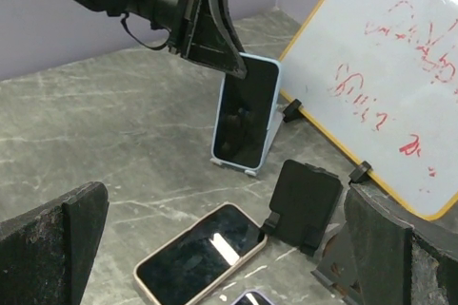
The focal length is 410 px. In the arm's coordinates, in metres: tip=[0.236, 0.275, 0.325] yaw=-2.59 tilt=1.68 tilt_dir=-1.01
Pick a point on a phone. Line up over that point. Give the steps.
Phone: at (246, 110)
Going straight down, the gripper lands: below the image
Offset right in the image: about 0.027 m
Offset up in the image: about 0.331 m
Image right, in the arm's axes = (cos(yaw), sin(yaw)) = (cos(-2.59), sin(-2.59)) = (-0.852, -0.524)
Image up, in the arm's axes = (-sin(yaw), cos(yaw)) = (0.524, -0.852)
Move = offset right * image right + offset up * image up = 0.027 * (-0.852, -0.524) + 0.331 * (0.524, -0.852) = (0.150, -0.296) m
Goal = tip + move = (0.236, 0.275) + (0.150, -0.296) = (0.386, -0.021) m
Length of the move = sqrt(0.150^2 + (-0.296)^2) = 0.332 m
Lined up already (within 0.02 m)? 0.332 >= 0.02, so no
